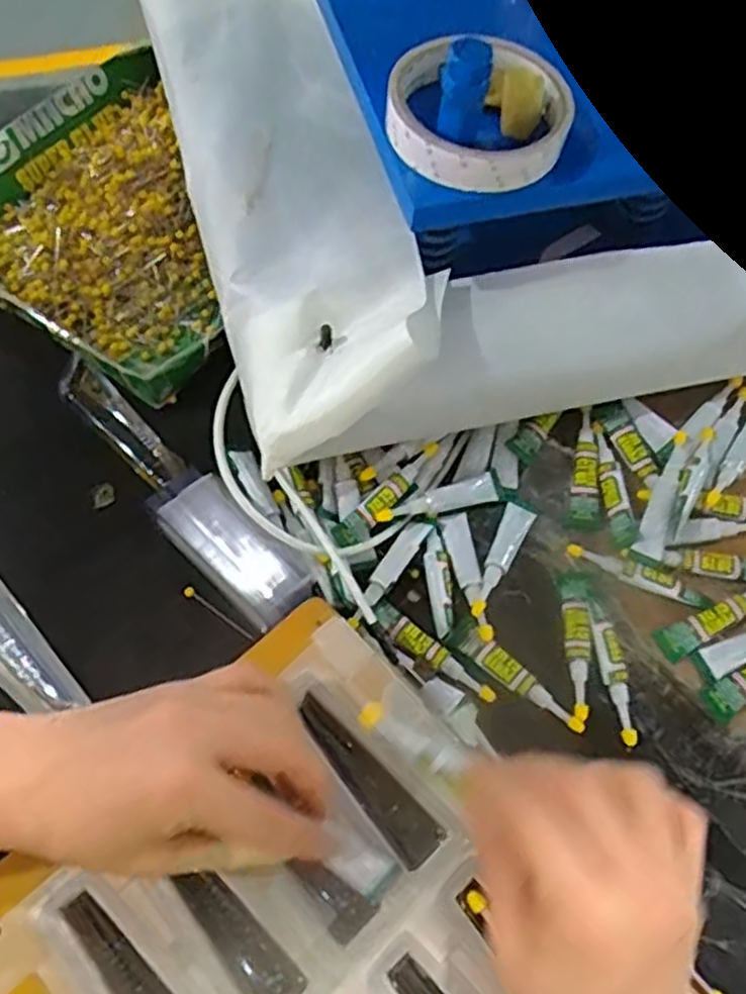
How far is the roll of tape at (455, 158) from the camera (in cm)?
37.6
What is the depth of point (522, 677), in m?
0.407
